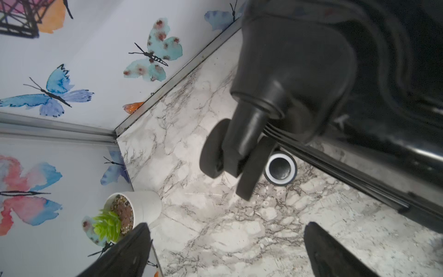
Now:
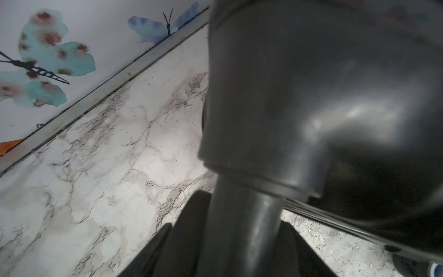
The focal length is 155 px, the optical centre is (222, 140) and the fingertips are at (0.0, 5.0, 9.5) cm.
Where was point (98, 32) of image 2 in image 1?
[185, 27]
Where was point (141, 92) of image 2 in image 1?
[208, 70]
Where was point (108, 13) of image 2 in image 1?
[192, 13]
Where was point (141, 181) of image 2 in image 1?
[203, 134]
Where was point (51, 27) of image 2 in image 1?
[162, 29]
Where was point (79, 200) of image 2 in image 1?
[168, 141]
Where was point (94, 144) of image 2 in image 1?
[178, 107]
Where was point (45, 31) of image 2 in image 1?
[159, 32]
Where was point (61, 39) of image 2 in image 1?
[166, 35]
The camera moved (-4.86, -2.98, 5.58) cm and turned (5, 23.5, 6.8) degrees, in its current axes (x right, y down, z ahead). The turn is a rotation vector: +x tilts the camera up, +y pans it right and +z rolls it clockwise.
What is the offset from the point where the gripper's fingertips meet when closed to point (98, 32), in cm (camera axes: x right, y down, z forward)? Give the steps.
Same point in image 1: (185, 27)
Lens distortion: small
Corrected for the turn = (185, 27) rotated by (-5, -23.5, -6.8) degrees = (95, 34)
Shift in x = 95 - 98 = -3 px, too small to triangulate
Estimated depth ≈ 20.1 cm
Right of the camera ≈ -16.2 cm
Down from the camera ≈ -13.1 cm
Offset = (right, down, depth) - fingertips = (-16.2, -13.1, 20.1) - (0.0, 5.0, 9.5) = (-16.2, -18.1, 10.6) cm
Would closing now pinch that exact spot? no
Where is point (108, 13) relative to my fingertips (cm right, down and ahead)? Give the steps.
Same point in image 1: (192, 13)
Lens distortion: small
Corrected for the turn = (192, 13) rotated by (-5, -23.5, -6.8) degrees = (103, 20)
Shift in y = 20 - 13 = 7 px, too small to triangulate
Estimated depth ≈ 19.2 cm
Right of the camera ≈ -14.2 cm
Down from the camera ≈ -14.7 cm
Offset = (right, down, depth) - fingertips = (-14.2, -14.7, 19.2) - (0.0, 5.0, 9.5) = (-14.2, -19.7, 9.7) cm
Would closing now pinch that exact spot? no
